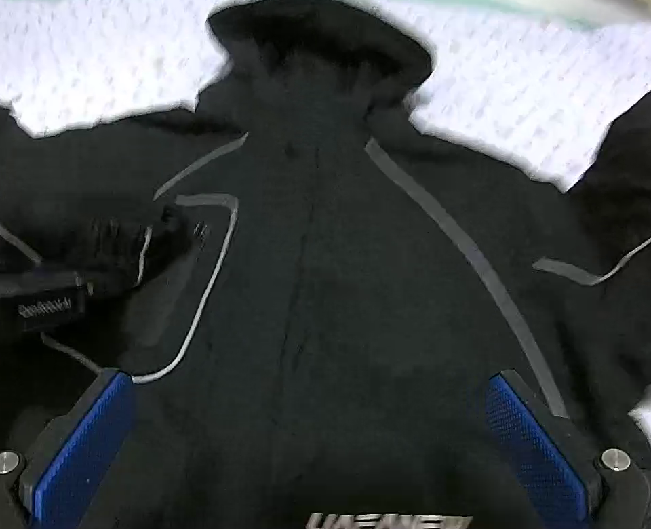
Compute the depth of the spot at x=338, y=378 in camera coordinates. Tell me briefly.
216 millimetres, roughly.
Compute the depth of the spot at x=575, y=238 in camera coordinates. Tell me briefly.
303 millimetres, roughly.
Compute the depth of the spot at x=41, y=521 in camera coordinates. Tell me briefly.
52 millimetres, roughly.
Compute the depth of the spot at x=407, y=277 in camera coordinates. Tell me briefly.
271 millimetres, roughly.
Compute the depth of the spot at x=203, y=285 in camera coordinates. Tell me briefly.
260 millimetres, roughly.
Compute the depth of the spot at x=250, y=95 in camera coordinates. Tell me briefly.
407 millimetres, roughly.
